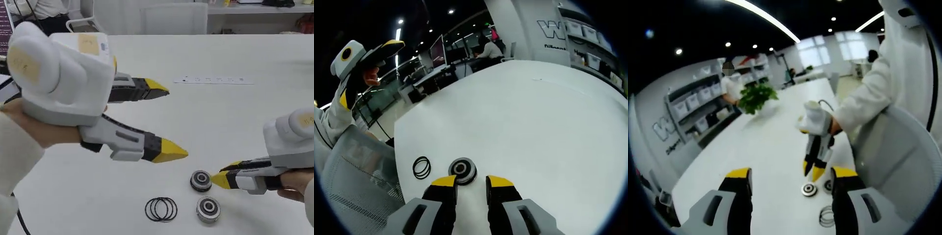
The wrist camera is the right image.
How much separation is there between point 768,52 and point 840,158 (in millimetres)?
5689

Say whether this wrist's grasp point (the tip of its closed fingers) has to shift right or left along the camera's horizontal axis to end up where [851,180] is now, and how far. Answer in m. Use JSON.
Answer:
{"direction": "right", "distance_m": 0.053}

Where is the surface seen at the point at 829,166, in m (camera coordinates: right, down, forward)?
(0.128, 0.151, 0.291)

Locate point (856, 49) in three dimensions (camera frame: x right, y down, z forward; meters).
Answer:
(3.244, -3.409, 3.340)

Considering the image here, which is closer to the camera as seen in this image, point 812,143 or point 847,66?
point 812,143

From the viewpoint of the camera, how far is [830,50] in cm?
384.2

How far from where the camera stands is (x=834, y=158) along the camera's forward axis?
312mm

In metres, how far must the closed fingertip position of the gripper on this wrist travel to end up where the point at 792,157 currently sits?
0.288

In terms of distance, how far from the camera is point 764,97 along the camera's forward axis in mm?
810

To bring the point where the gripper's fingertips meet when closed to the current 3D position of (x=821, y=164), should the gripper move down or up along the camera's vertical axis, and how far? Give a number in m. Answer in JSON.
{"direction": "down", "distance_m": 0.052}

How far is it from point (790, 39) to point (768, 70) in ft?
6.936

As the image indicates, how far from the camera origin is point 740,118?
46.77 inches

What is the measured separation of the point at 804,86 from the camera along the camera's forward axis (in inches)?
59.45

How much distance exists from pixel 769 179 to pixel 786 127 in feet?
1.117

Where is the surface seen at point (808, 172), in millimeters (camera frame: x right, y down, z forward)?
(57, 152, 272)

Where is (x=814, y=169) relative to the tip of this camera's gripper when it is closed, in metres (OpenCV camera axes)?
(0.062, 0.068, 0.124)

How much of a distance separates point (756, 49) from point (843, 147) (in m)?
5.331

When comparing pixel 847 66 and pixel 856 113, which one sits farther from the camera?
pixel 847 66

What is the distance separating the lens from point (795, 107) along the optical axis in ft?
2.798

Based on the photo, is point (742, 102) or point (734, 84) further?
point (734, 84)

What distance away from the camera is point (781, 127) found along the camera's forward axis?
64.1cm

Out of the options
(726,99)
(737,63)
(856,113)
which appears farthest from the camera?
(737,63)

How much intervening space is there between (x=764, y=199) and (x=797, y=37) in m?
5.741

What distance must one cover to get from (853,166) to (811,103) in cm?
23.5

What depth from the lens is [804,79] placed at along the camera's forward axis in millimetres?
3180

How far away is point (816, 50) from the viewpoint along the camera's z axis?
4.089m

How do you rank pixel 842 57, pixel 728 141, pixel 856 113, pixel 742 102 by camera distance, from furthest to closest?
pixel 842 57
pixel 742 102
pixel 728 141
pixel 856 113
